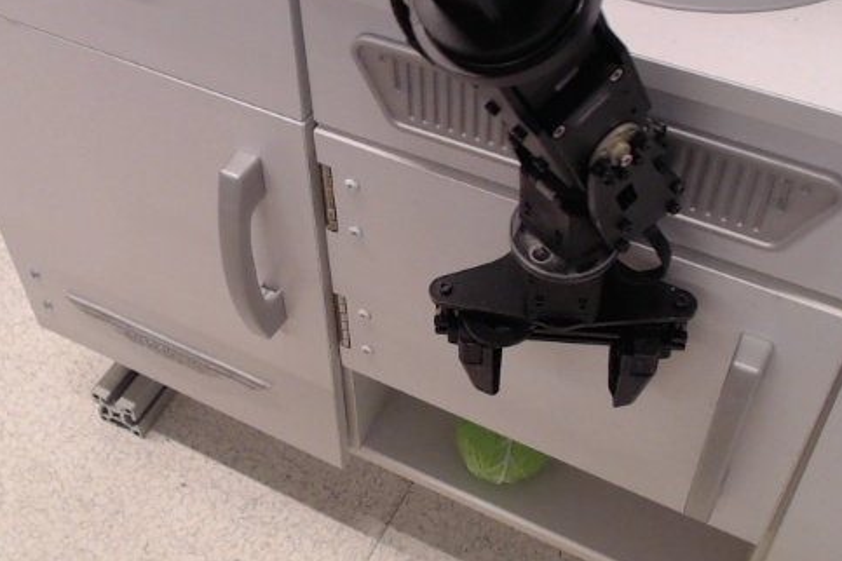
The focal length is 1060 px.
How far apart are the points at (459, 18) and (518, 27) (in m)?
0.02
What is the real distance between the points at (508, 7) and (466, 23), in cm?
1.8
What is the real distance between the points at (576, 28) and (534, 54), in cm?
1.2
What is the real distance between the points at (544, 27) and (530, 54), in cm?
0.7
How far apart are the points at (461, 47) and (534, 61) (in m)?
0.02
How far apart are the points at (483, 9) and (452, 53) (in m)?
0.02
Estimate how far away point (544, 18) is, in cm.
24.6
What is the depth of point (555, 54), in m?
0.25
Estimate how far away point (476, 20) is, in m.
0.24
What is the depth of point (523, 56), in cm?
24.7
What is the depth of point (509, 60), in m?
0.25
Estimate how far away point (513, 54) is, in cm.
24.7
